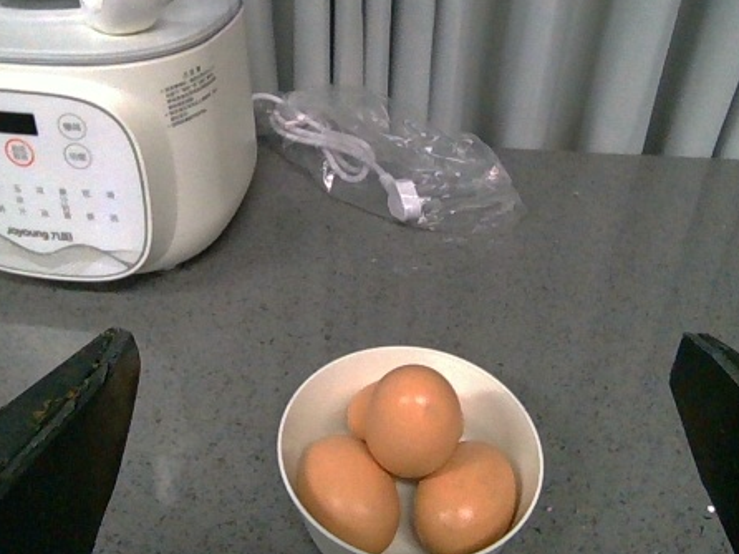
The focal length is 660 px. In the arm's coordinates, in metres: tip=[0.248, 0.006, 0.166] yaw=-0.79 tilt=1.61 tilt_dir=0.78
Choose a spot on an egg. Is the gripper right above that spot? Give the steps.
Egg: pixel (348, 493)
Going straight down, the gripper lands: below the picture
Gap right in the picture ≈ -0.008 m
Gap up in the picture ≈ 0.112 m
Picture right, in the arm's axes = (cos(yaw), sin(yaw)) = (cos(-0.79), sin(-0.79)) = (0.704, -0.710)
Picture up, in the arm's axes = (-sin(yaw), cos(yaw)) = (0.710, 0.704)
Move = gap right × picture right + gap up × picture up = -0.008 × (0.704, -0.710) + 0.112 × (0.710, 0.704) = (0.074, 0.085) m
Goal = tip + move = (0.248, 0.006) + (0.074, 0.085) = (0.322, 0.091) m
Length of the move = √(0.074² + 0.085²) = 0.113 m
Lined up (within 0.02 m)? 0.113 ≥ 0.02, so no
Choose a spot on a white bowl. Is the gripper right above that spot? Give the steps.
White bowl: pixel (315, 413)
Going straight down, the gripper lands: below the picture
Gap right in the picture ≈ -0.025 m
Gap up in the picture ≈ 0.163 m
Picture right, in the arm's axes = (cos(yaw), sin(yaw)) = (cos(-0.79), sin(-0.79)) = (0.704, -0.710)
Picture up, in the arm's axes = (-sin(yaw), cos(yaw)) = (0.710, 0.704)
Move = gap right × picture right + gap up × picture up = -0.025 × (0.704, -0.710) + 0.163 × (0.710, 0.704) = (0.098, 0.133) m
Goal = tip + move = (0.248, 0.006) + (0.098, 0.133) = (0.346, 0.139) m
Length of the move = √(0.098² + 0.133²) = 0.165 m
Lined up (within 0.02 m)? 0.165 ≥ 0.02, so no
